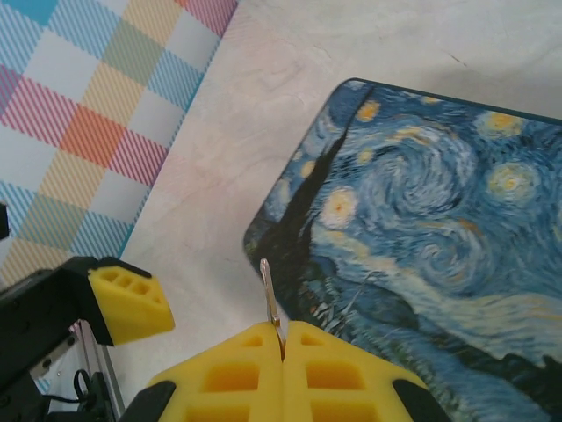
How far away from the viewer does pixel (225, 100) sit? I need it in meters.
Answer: Approximately 0.539 m.
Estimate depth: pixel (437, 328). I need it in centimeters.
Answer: 12.1 cm from the camera.
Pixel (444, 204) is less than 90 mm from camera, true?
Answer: No.
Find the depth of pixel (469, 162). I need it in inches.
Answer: 5.2 in or so.
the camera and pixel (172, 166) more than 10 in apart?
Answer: Yes.
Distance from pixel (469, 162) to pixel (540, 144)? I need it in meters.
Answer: About 0.023 m apart.
